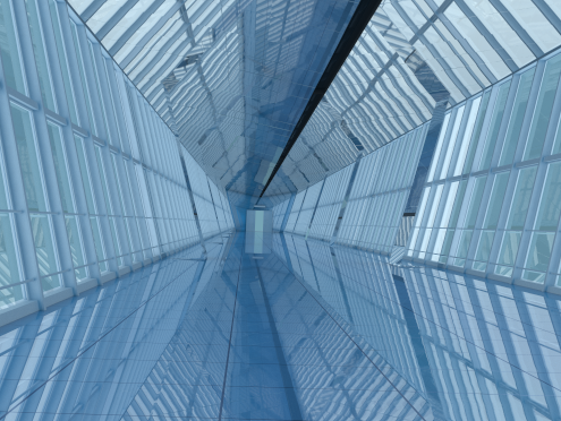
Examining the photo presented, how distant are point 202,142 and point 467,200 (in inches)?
812

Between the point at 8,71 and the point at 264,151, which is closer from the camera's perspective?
the point at 8,71

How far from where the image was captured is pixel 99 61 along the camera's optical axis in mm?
20322

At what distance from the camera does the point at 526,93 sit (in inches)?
1476

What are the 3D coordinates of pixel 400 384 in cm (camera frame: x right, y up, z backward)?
(73, -100, -639)

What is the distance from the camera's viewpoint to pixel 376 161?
4424cm

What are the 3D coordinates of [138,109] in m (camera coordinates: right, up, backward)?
(-3.61, 2.52, -24.83)

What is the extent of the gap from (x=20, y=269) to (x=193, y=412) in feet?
141

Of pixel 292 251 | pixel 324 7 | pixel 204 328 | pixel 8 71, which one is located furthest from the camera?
pixel 292 251

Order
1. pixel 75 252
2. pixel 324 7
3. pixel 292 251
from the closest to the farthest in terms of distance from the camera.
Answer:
1. pixel 324 7
2. pixel 75 252
3. pixel 292 251

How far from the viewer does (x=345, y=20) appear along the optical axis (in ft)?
42.5

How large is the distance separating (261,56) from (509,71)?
742 cm

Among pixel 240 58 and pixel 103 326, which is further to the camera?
pixel 240 58

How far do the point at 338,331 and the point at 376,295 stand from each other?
192 inches

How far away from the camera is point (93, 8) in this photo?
16.4 m

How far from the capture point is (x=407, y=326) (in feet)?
32.8

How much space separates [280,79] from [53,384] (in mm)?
14265

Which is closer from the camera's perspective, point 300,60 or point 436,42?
point 436,42

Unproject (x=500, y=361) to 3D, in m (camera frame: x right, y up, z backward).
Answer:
(1.60, -1.04, -7.62)

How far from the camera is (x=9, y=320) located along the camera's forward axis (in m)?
9.06

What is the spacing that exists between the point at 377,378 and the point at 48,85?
66.0 feet

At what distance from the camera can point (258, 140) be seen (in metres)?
35.7

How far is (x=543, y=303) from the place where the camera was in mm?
13754
